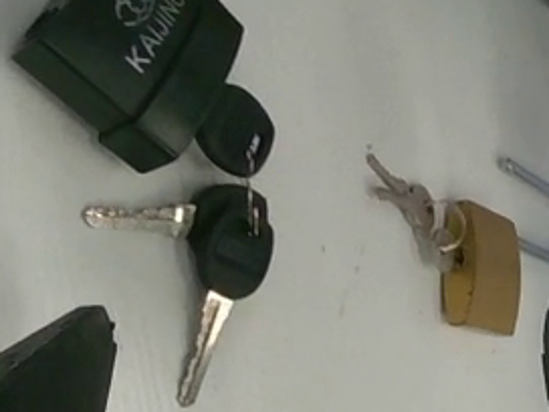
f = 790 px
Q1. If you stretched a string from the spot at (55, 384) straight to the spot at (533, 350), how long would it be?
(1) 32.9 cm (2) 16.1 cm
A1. (1)

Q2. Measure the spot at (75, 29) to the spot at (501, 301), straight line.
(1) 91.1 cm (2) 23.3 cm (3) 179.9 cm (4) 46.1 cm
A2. (2)

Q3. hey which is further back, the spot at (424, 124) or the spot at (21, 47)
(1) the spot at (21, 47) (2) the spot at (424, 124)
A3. (2)

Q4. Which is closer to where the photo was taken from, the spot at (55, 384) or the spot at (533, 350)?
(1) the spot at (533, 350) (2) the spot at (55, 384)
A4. (2)

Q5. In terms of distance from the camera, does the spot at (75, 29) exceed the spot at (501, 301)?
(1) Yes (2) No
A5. (2)

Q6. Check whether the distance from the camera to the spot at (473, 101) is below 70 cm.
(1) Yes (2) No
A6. (1)

